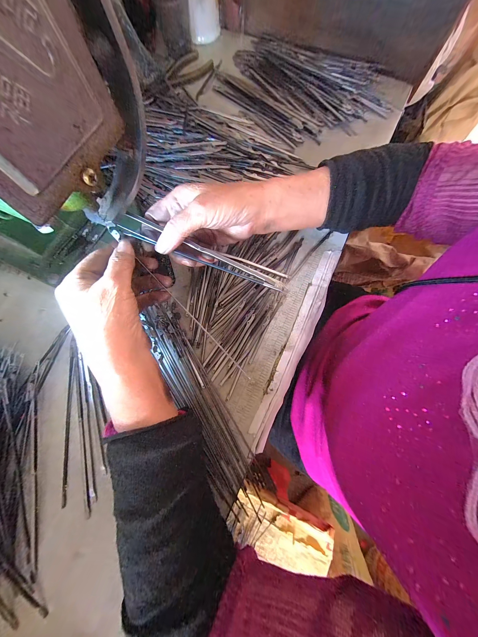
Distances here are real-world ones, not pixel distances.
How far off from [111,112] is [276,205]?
144 mm

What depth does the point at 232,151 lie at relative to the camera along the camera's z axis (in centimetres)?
31.1

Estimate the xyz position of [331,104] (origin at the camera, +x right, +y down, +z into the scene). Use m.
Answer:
(0.144, -0.333, 0.327)

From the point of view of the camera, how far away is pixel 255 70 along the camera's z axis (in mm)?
355

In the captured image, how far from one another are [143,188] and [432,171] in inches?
13.61

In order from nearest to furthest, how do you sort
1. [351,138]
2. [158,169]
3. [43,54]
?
[43,54]
[158,169]
[351,138]

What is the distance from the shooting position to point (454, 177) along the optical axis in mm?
200

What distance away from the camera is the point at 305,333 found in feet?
0.83

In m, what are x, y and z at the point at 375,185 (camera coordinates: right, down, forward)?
(0.155, -0.152, 0.240)

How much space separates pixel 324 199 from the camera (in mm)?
228

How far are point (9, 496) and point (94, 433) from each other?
0.09m

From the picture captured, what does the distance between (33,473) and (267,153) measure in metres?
0.49

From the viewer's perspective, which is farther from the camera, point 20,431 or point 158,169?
point 158,169

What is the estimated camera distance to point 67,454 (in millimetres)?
227

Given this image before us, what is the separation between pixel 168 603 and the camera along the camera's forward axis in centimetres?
12.7

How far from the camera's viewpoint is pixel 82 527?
0.21 m

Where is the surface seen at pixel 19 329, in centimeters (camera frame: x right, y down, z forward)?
(-26.9, 1.4, 25.7)

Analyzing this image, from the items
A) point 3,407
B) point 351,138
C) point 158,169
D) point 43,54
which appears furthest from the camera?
point 351,138

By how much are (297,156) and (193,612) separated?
0.48 meters

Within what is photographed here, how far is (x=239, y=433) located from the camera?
0.750 feet

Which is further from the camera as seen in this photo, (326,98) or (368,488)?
(326,98)

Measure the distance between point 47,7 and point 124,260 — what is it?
127 mm

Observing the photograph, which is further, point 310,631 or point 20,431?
point 20,431
